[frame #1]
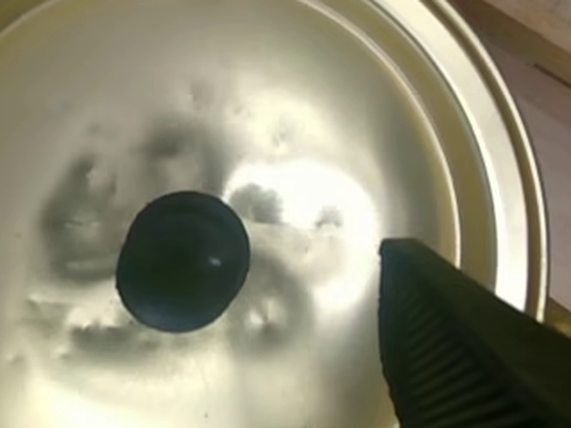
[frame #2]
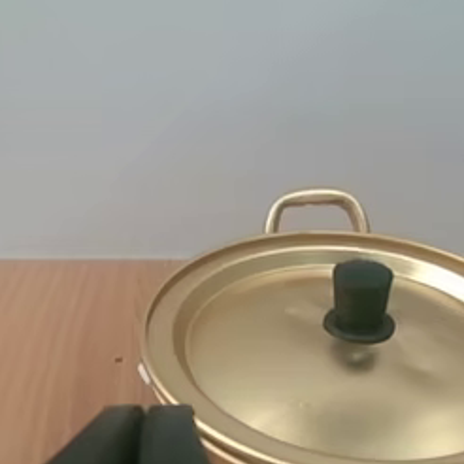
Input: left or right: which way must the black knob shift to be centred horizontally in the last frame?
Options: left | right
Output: left
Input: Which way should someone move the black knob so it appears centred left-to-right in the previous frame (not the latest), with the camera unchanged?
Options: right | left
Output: right
